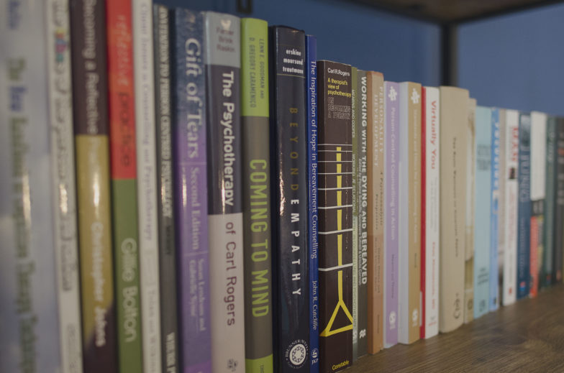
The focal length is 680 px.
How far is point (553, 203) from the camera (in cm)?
71.8
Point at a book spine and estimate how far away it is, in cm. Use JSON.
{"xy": [355, 213], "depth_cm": 53.5}
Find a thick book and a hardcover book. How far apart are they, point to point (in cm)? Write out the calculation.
Thick book: pixel (362, 210), depth ≈ 54.0 cm
Hardcover book: pixel (375, 207), depth ≈ 54.8 cm
Difference in the image plane ≈ 1.1 cm
Depth difference = 54.8 − 54.0 = 0.8 cm
Straight-line distance = √(difference in the image plane² + depth difference²) = √(1.1² + 0.8²) = 1.4 cm
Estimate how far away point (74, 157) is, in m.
0.416
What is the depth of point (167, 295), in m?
0.443
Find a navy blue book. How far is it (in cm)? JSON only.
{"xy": [524, 205], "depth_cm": 68.2}
